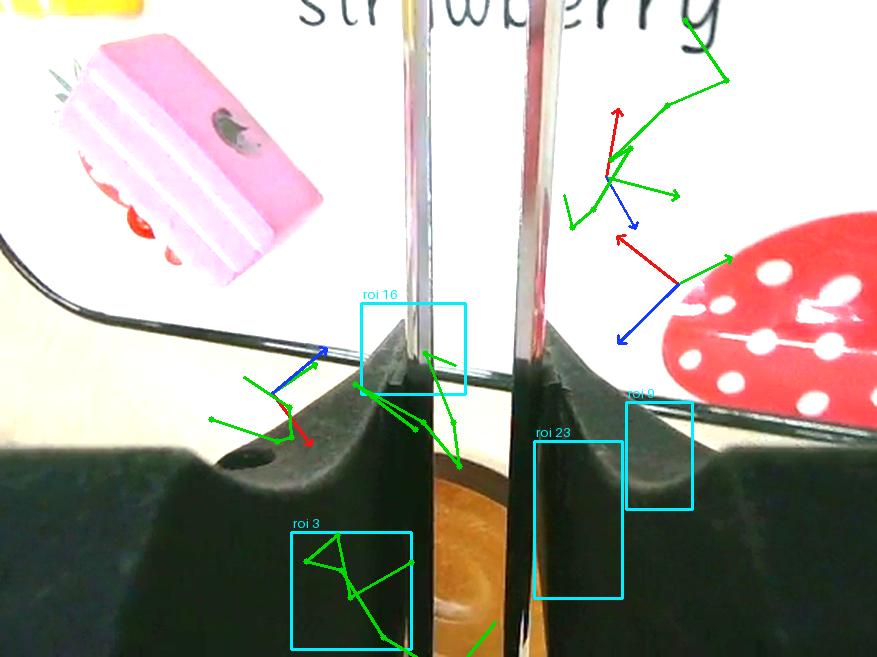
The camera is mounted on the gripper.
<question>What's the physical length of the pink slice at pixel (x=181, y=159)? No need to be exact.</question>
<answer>Maybe 67 mm.</answer>
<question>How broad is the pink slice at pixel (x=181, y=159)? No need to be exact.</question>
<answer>Probably around 42 mm.</answer>
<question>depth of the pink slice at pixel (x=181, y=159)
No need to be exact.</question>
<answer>The depth is 174 mm.</answer>
